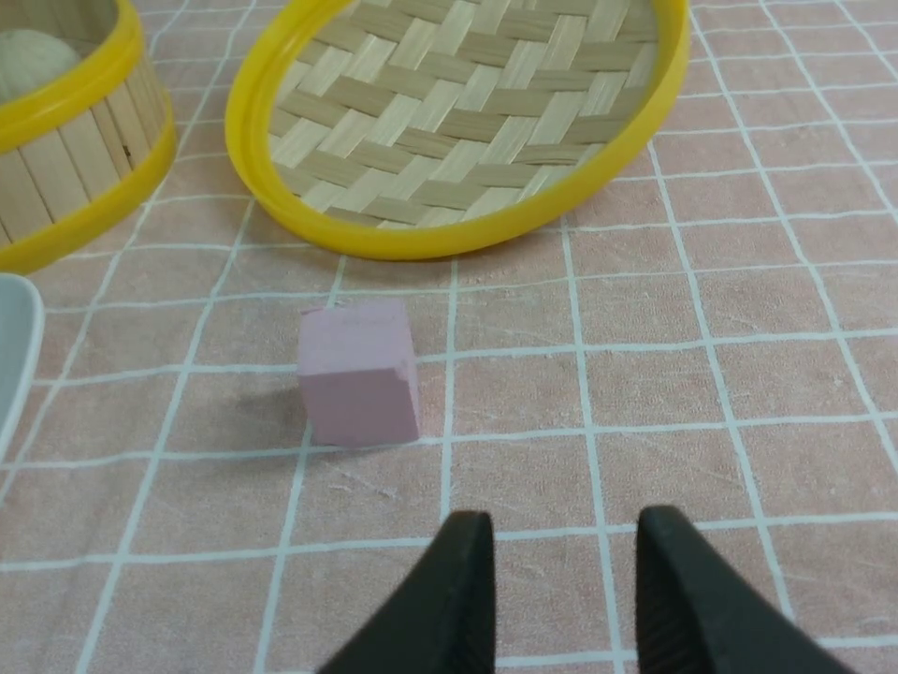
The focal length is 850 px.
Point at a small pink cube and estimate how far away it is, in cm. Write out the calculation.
Location: (358, 373)
Endpoints: (350, 305), (363, 446)
Apparent span = sqrt((363 - 350)^2 + (446 - 305)^2) = 142 px
Actual span: about 4.8 cm
Distance from the camera = focal length * actual span / apparent span = 850 * 4.8 / 142 = 28.7 cm
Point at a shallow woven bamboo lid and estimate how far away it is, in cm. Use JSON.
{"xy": [459, 112], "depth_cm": 41.3}
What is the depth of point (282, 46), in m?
0.444
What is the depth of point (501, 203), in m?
0.357
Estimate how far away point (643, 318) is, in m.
0.327
